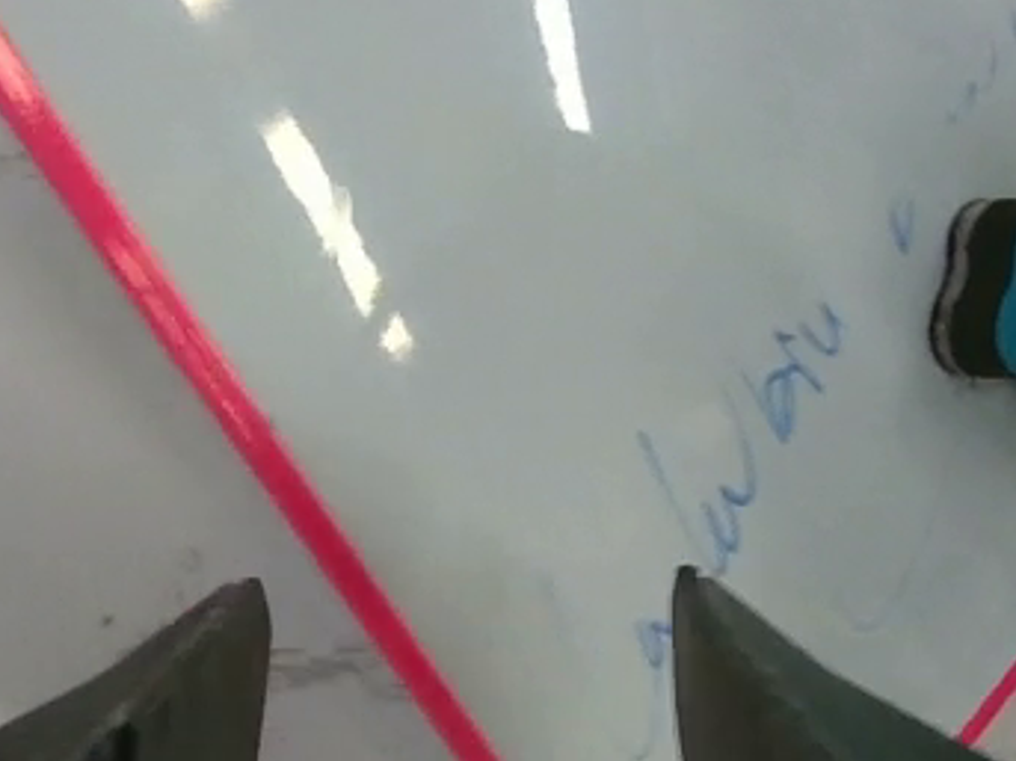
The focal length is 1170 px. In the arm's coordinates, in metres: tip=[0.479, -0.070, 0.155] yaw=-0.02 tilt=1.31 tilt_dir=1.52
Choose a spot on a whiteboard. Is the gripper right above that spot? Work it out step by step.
Whiteboard: at (522, 111)
Going straight down, the gripper lands at: (436, 705)
Error right in the picture ≈ 0.010 m
Error up in the picture ≈ 0.088 m
Picture right, in the arm's axes = (cos(yaw), sin(yaw)) = (cos(-0.02), sin(-0.02)) = (1.000, -0.020)
Picture up, in the arm's axes = (-sin(yaw), cos(yaw)) = (0.020, 1.000)
Move = error right × picture right + error up × picture up = 0.010 × (1.000, -0.020) + 0.088 × (0.020, 1.000) = (0.012, 0.088) m
Target = tip + move = (0.479, -0.070) + (0.012, 0.088) = (0.491, 0.018) m
Length of the move = √(0.012² + 0.088²) = 0.089 m
Lined up (within 0.02 m)? 0.089 ≥ 0.02, so no
